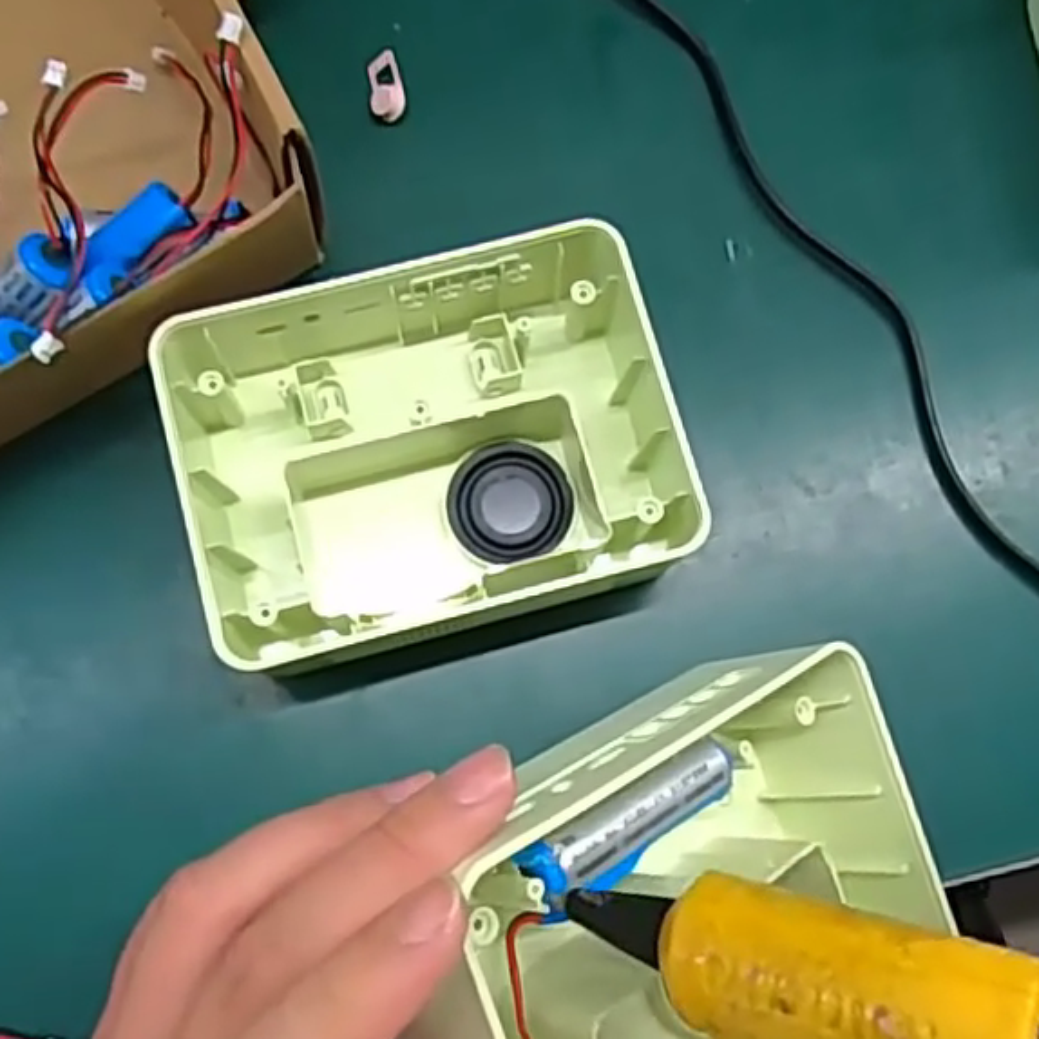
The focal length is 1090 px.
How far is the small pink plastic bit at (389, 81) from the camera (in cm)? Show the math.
Opposite edges: (384, 49), (389, 125)
Physical size ≈ 2.6 cm
Apparent size = √((389 - 384)² + (125 - 49)²) = 76 px
Depth = focal length · physical size / apparent size = 1090 · 2.6 / 76 = 37.3 cm
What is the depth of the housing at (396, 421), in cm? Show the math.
Opposite edges: (181, 513), (675, 396)
Physical size ≈ 15.4 cm
Apparent size = √((675 - 181)² + (513 - 396)²) = 508 px
Depth = focal length · physical size / apparent size = 1090 · 15.4 / 508 = 33.0 cm
